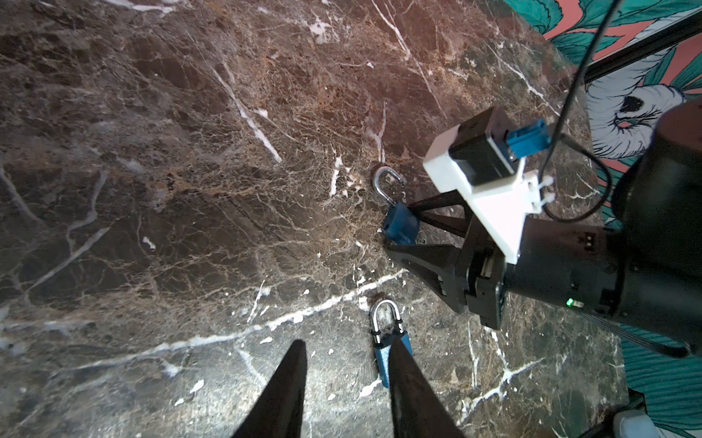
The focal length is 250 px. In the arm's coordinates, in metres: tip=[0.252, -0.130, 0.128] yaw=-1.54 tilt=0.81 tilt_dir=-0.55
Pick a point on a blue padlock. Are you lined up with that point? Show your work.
Blue padlock: at (381, 342)
Going straight down, the gripper lands at: (267, 305)
Offset right in the image ≈ 0.107 m
Offset up in the image ≈ -0.039 m
Image right, in the arm's axes = (cos(yaw), sin(yaw)) = (cos(-1.54), sin(-1.54)) = (0.031, -1.000)
Image up, in the arm's axes = (-sin(yaw), cos(yaw)) = (1.000, 0.031)
Move = offset right × image right + offset up × image up = 0.107 × (0.031, -1.000) + (-0.039) × (1.000, 0.031) = (-0.036, -0.108) m
Target = tip + move = (0.252, -0.130) + (-0.036, -0.108) = (0.216, -0.238) m
Distance to move = √((-0.036)² + (-0.108)²) = 0.114 m
Lined up (within 0.02 m)? 0.114 ≥ 0.02, so no
